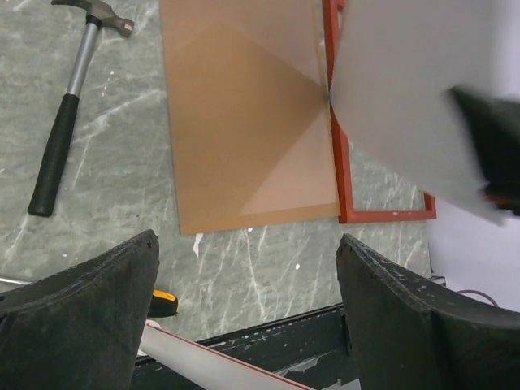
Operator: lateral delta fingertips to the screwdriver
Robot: Left: 102 millimetres.
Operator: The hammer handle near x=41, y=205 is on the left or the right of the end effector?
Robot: Left.
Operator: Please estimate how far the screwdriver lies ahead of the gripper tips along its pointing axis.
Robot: 66 millimetres.
